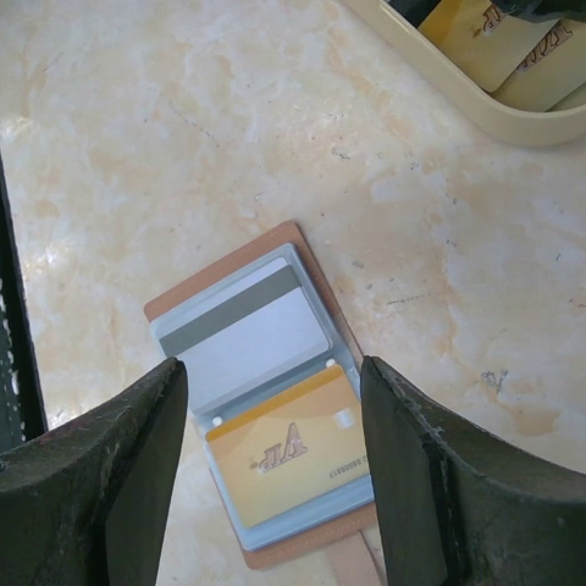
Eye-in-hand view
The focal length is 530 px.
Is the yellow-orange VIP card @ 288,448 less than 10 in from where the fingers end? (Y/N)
Y

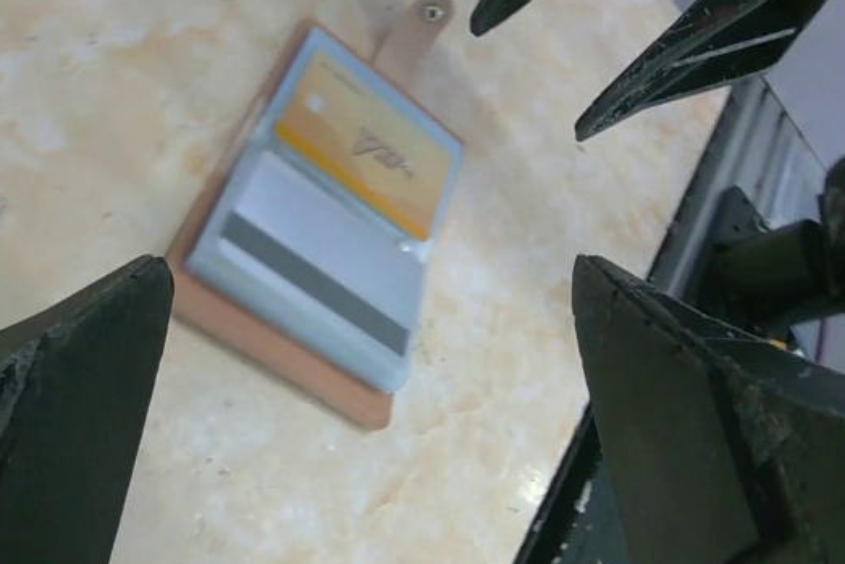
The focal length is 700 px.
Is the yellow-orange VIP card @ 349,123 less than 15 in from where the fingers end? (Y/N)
Y

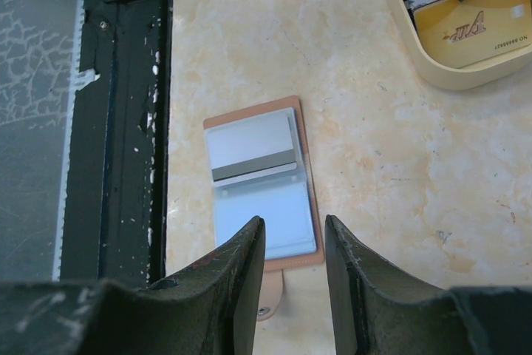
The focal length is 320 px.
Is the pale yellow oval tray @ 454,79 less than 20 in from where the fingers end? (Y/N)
Y

